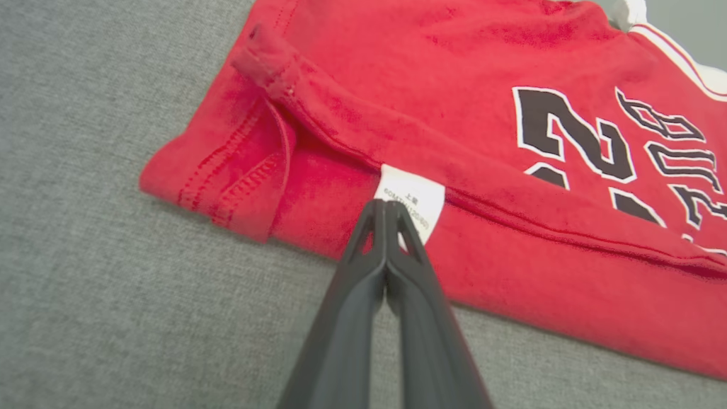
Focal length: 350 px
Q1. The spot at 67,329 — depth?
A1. 9.8 centimeters

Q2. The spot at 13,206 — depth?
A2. 10.4 centimeters

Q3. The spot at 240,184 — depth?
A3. 12.0 centimeters

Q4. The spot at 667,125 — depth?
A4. 21.7 centimeters

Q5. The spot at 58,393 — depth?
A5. 9.3 centimeters

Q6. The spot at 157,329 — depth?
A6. 10.3 centimeters

